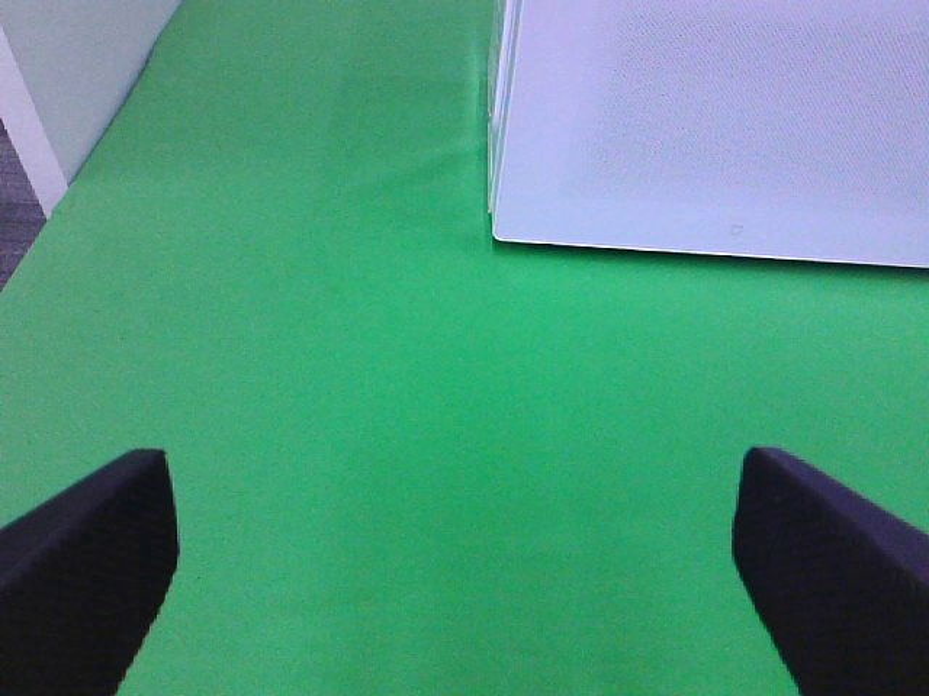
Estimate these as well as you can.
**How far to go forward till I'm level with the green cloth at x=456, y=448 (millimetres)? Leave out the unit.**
243

